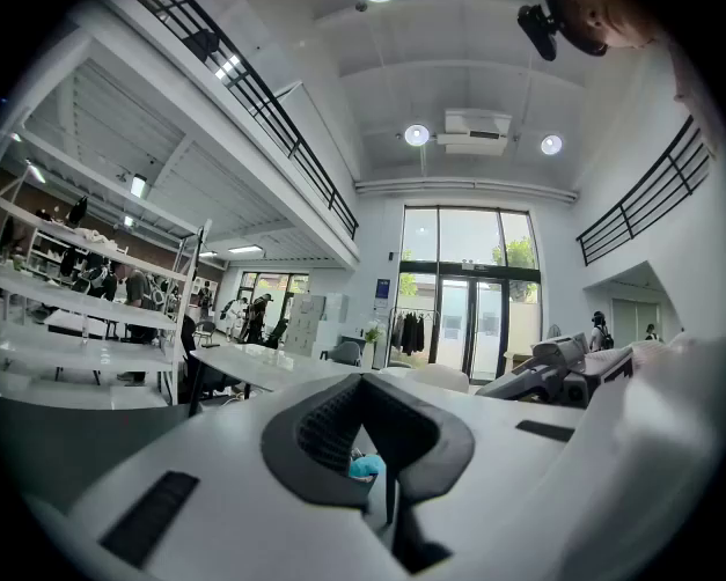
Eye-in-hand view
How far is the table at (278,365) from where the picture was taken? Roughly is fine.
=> Roughly 0.9 m
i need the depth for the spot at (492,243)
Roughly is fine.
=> Roughly 3.8 m
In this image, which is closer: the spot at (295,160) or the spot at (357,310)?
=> The spot at (295,160)
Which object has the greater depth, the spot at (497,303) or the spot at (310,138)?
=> The spot at (497,303)
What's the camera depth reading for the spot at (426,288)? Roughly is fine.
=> Roughly 4.0 m
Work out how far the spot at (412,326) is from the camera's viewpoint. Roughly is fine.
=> Roughly 3.4 m
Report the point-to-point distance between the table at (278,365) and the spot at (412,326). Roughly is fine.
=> Roughly 2.9 m
